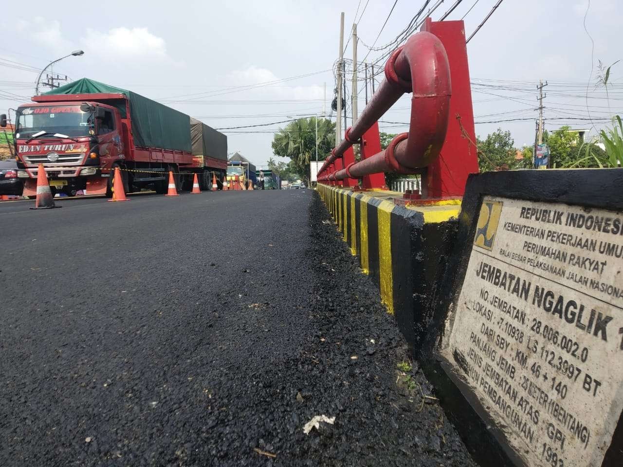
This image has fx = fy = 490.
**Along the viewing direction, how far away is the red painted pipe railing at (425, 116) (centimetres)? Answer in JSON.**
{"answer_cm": 255}

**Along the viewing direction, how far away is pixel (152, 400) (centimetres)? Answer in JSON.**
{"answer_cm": 237}

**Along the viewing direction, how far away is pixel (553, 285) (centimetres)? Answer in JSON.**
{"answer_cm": 197}

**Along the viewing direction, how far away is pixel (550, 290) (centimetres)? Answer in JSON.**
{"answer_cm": 198}

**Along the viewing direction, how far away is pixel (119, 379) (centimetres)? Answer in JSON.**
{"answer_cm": 249}

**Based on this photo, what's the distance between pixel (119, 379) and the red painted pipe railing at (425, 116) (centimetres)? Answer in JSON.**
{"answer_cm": 205}

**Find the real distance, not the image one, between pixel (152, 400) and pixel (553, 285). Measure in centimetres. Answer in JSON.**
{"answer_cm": 187}

